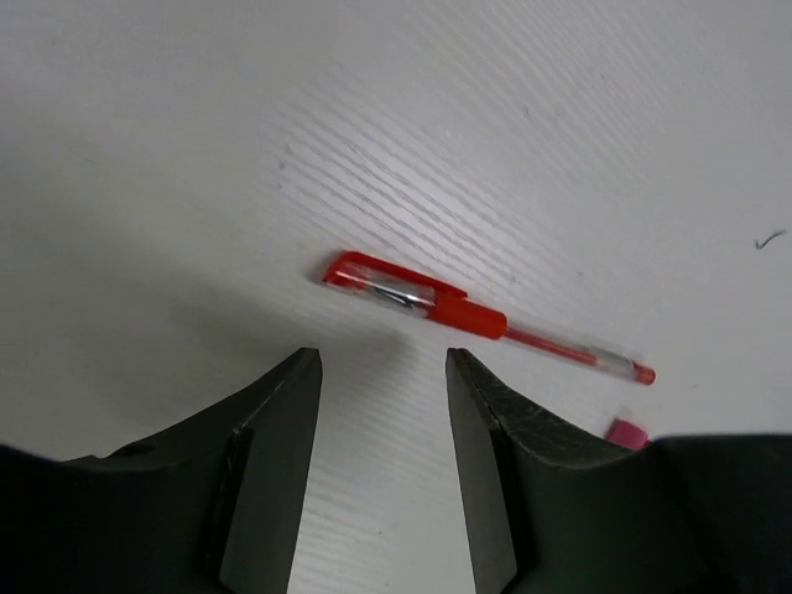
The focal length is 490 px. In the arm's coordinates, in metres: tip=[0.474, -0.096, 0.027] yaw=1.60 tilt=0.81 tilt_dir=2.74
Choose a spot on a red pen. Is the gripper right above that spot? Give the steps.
Red pen: pixel (364, 275)
Going straight down, the gripper lands at: (368, 348)
Gap right in the image: about -0.002 m
Gap up in the image: about 0.025 m
Image right, in the arm's axes = (cos(yaw), sin(yaw)) = (cos(1.60), sin(1.60)) = (-0.029, 1.000)
Image up, in the arm's axes = (-sin(yaw), cos(yaw)) = (-1.000, -0.029)
Move = gap right * image right + gap up * image up = -0.002 * (-0.029, 1.000) + 0.025 * (-1.000, -0.029) = (-0.025, -0.003) m
New position = tip + move = (0.474, -0.096) + (-0.025, -0.003) = (0.449, -0.099) m
Length of the move = sqrt((-0.025)^2 + (-0.003)^2) = 0.025 m
Lined up (within 0.02 m)? 0.025 >= 0.02, so no
